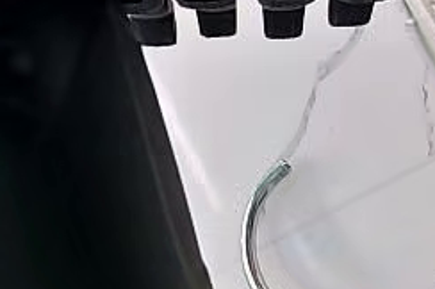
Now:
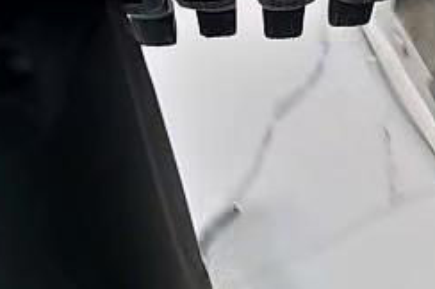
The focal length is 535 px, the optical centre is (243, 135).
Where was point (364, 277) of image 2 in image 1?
[405, 224]
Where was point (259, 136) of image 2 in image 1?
[306, 100]
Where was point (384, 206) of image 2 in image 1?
[423, 160]
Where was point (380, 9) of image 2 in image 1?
out of view
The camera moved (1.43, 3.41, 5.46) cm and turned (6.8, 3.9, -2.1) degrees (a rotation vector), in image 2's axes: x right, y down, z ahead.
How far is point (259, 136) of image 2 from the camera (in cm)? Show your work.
Match in image 1: (306, 100)
Lens distortion: small
Corrected for the turn = (306, 100) rotated by (-6.8, -3.9, 2.1) degrees = (269, 165)
Shift in y = 165 - 136 = 29 px
Pixels from centre = 165 - 135 = 30 px
Depth = (focal length * move down - pixels from centre * move ahead) / shift = (535 * 3.41 - 30 * 5.46) / 29 = (1824.35 - 163.8) / 29 = 1660.55 / 29 = 57.3 cm
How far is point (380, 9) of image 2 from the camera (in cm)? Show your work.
Match in image 1: out of view, so can't triangulate
Depth ~ 46.0 cm
